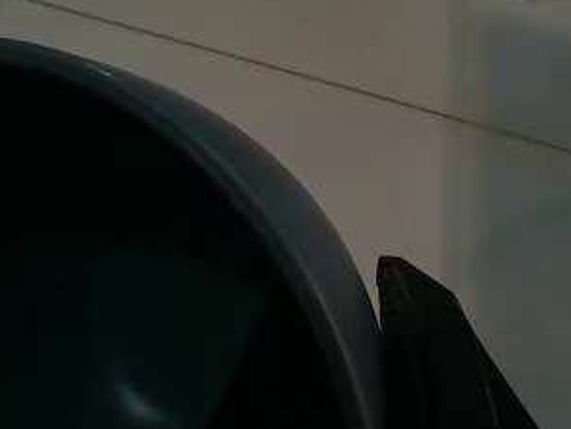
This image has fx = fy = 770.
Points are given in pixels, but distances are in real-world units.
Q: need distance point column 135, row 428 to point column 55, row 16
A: 79.9cm
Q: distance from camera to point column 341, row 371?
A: 6.5cm
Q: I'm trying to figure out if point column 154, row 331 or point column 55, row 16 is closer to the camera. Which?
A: point column 154, row 331
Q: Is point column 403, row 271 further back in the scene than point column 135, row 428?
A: no
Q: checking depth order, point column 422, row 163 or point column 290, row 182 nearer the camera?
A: point column 290, row 182
